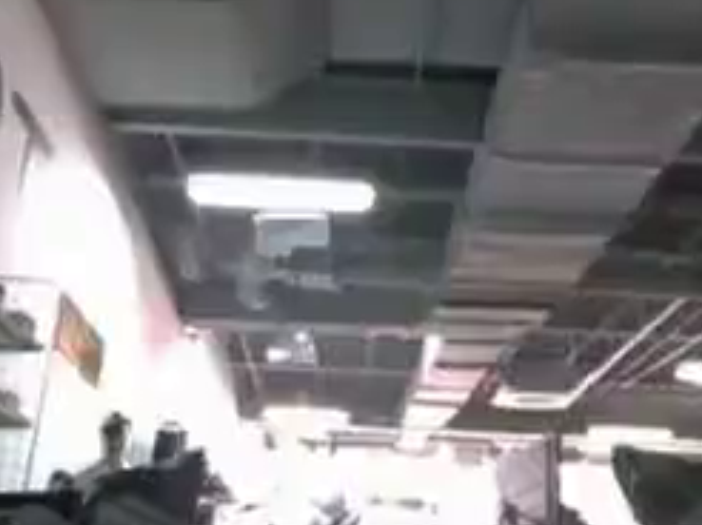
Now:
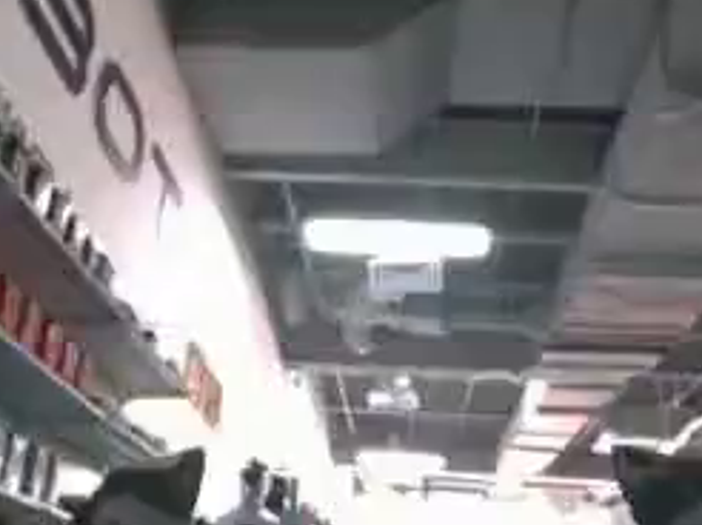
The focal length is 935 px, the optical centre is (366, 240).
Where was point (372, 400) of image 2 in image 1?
[270, 356]
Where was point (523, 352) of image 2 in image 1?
[415, 307]
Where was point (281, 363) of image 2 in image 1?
[176, 319]
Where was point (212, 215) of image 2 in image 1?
[89, 168]
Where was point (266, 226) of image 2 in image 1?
[156, 181]
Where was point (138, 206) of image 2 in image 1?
out of view
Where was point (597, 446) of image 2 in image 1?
[496, 400]
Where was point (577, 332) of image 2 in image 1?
[467, 288]
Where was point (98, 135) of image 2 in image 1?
out of view
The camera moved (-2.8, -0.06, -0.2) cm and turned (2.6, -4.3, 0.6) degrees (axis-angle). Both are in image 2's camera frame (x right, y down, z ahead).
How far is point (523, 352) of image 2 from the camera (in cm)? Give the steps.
In image 1: (415, 307)
Lens distortion: small
With the camera's turn undone = (415, 307) rotated by (-2.6, 4.3, -0.6) degrees = (487, 350)
Shift in x = 487 − 523 = -36 px
Pixels from centre = 487 − 366 = 121 px
Depth = (focal length × move right − pixels from centre × move ahead) ÷ shift = (935 × (-2.8) − 121 × (-0.2)) ÷ (-36) = (-2618 − (-24.2)) ÷ (-36) = -2593.8 ÷ (-36) = 72.1 cm
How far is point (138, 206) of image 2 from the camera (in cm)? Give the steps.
In image 1: out of view, so can't triangulate
Depth ≈ 41.8 cm
